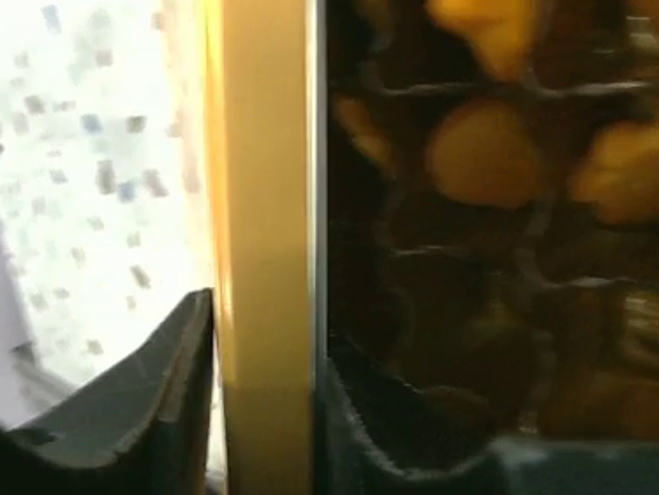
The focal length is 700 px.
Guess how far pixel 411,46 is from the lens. about 18.2 centimeters
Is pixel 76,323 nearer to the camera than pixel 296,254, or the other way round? pixel 296,254
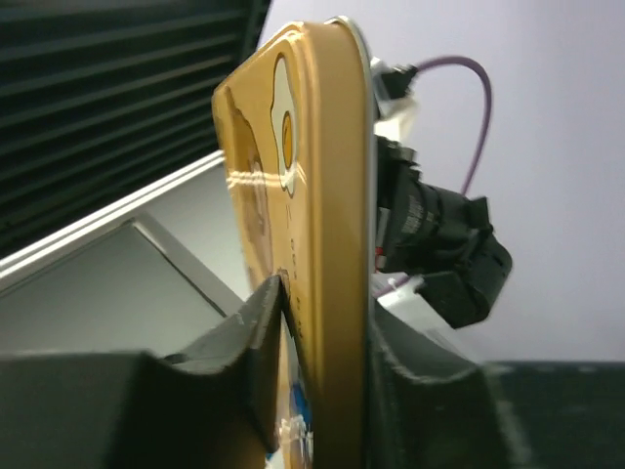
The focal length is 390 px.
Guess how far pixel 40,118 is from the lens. about 210.6 centimeters
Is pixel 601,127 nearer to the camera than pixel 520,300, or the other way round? pixel 601,127
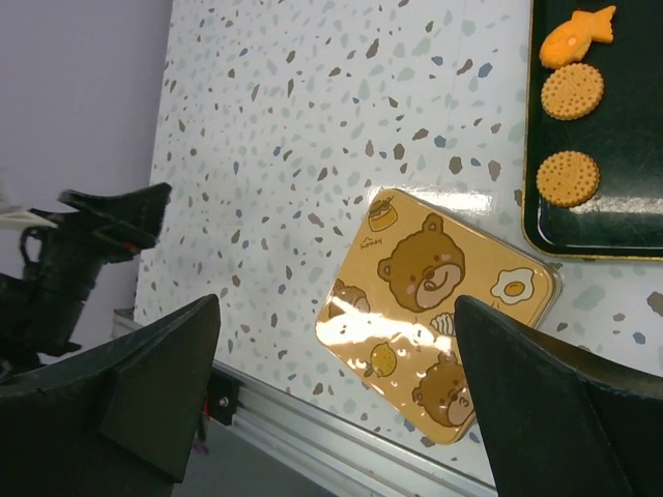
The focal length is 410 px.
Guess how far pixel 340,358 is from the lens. about 42.1 centimeters
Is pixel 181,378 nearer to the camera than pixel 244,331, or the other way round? pixel 181,378
